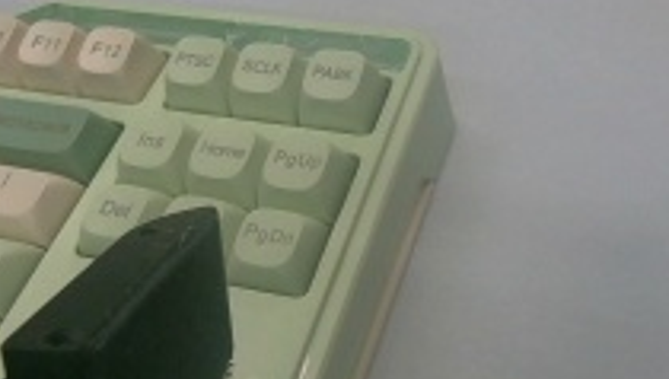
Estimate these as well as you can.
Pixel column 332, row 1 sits 264 millimeters from the camera.
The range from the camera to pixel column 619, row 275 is 167 millimeters.
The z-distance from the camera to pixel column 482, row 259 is 178 millimeters.
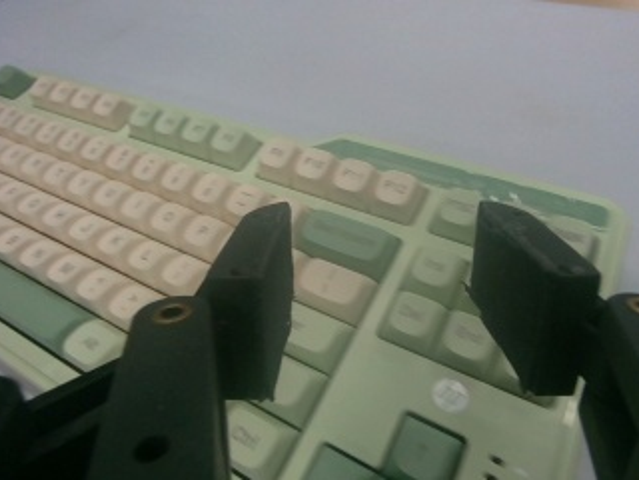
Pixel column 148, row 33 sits 379 millimeters from the camera.
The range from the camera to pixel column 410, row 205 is 165 millimeters.
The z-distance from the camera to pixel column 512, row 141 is 228 millimeters.
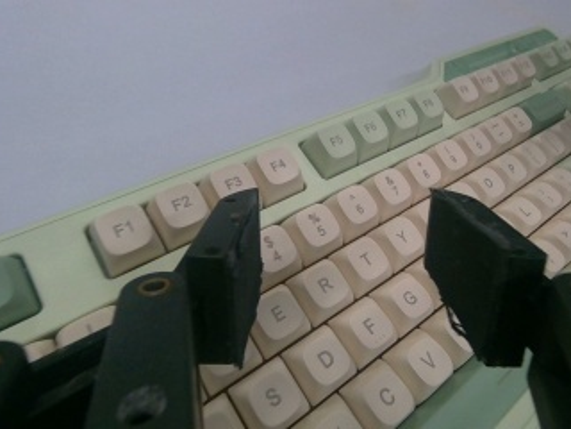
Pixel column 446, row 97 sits 192 millimeters from the camera.
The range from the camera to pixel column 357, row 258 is 135 millimeters.
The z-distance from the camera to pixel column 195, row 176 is 135 millimeters.
